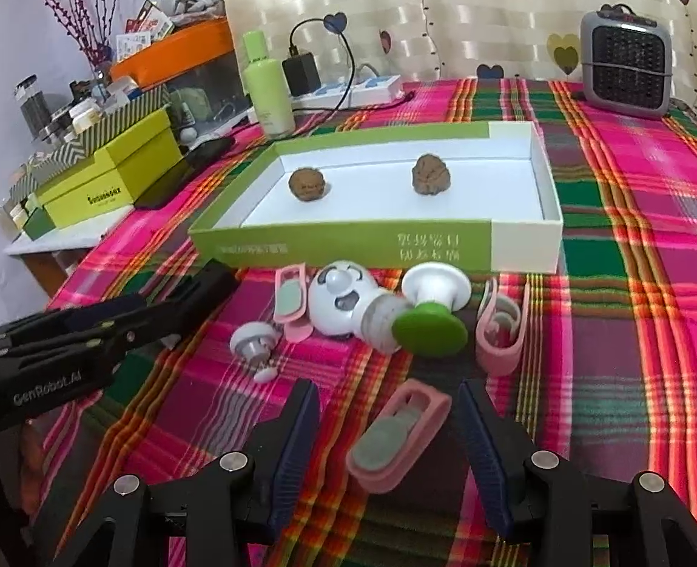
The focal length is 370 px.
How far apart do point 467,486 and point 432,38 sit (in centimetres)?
63.5

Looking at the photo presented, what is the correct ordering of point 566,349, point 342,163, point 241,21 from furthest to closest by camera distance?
point 241,21 > point 342,163 > point 566,349

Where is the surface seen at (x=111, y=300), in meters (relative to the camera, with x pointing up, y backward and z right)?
(-0.010, -0.207, -0.155)

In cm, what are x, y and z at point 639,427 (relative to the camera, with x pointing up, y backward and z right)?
(-5.9, -11.1, 11.9)

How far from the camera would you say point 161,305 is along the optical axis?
0.616ft

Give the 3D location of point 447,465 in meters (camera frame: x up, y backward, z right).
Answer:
(-0.071, -0.130, 0.038)

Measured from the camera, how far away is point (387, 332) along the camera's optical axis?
6.48 inches

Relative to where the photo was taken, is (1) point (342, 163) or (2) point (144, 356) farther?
(1) point (342, 163)

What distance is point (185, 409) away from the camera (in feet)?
0.601

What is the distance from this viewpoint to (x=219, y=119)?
660mm

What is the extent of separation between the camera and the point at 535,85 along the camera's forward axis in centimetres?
45.4

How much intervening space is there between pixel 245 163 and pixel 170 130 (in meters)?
0.222

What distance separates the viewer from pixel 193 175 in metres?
0.444

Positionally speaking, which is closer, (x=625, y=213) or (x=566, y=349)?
(x=566, y=349)

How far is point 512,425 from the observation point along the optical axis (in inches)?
3.37

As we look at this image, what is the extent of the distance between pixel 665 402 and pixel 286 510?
0.156 meters

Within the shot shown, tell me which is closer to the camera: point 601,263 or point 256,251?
point 601,263

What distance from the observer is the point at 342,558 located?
112mm

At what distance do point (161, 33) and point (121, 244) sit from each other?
1.429 feet

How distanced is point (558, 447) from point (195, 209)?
384 millimetres

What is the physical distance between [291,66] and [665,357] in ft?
1.933

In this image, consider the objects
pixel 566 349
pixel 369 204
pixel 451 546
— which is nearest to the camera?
pixel 451 546

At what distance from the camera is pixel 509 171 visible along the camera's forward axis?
27.2 centimetres
